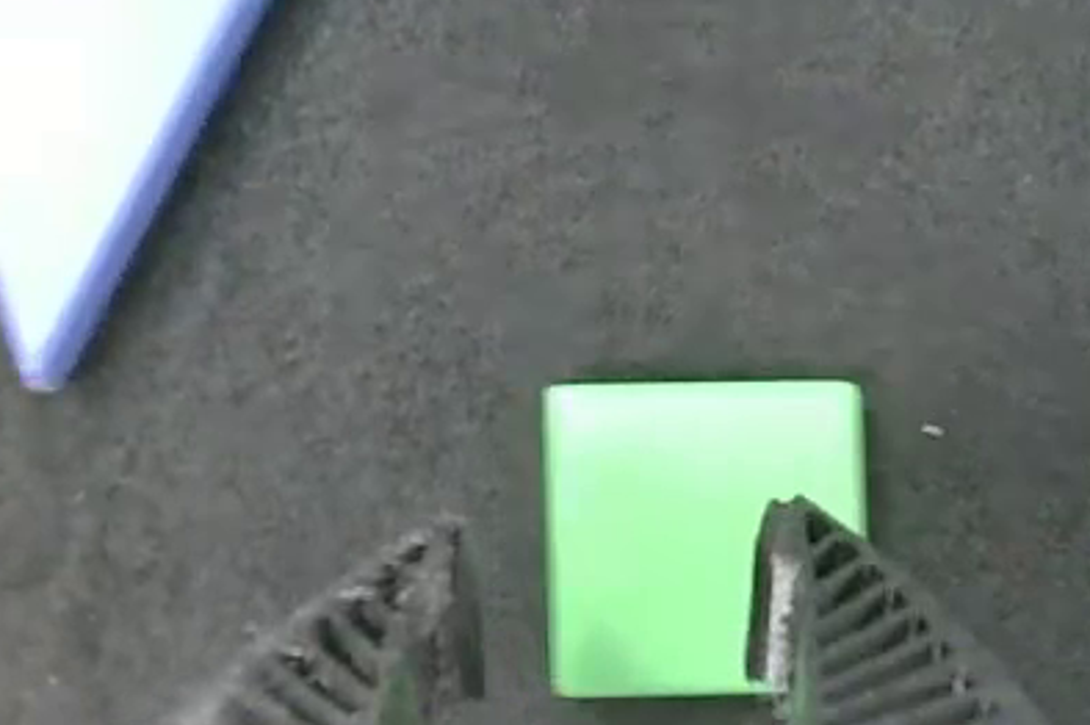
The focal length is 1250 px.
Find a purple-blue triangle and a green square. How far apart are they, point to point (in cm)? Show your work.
Purple-blue triangle: pixel (76, 65), depth ≈ 14.6 cm
Green square: pixel (665, 471), depth ≈ 14.4 cm
Difference in the image plane ≈ 8.3 cm
Depth difference = 14.6 − 14.4 = 0.2 cm
Total distance = √(difference in the image plane² + depth difference²) = √(8.3² + 0.2²) = 8.3 cm
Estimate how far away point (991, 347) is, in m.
0.153
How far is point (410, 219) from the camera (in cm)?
15.4
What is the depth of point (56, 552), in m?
0.150
